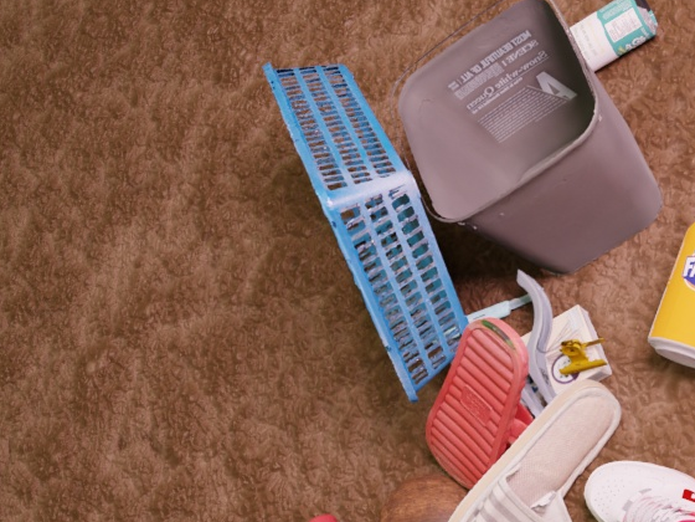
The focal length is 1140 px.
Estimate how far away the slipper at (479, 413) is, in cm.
114.8
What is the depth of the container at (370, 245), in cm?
119.8
